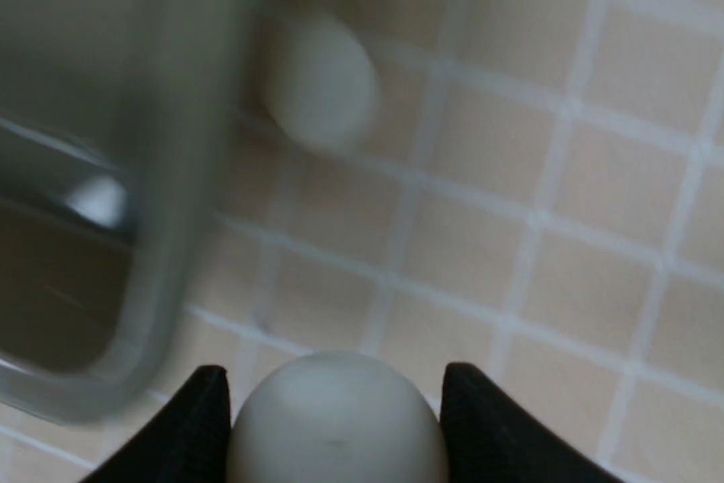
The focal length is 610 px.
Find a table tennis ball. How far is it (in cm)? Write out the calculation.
Position in the image: (335, 423)
Endpoints: (237, 417), (434, 417)
Apparent size = 434 - 237 = 197 px
True size: about 3.5 cm
Distance from the camera = focal length * true size / apparent size = 610 * 3.5 / 197 = 10.8 cm
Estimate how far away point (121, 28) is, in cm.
24.1
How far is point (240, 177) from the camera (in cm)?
24.3
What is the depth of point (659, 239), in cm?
22.5
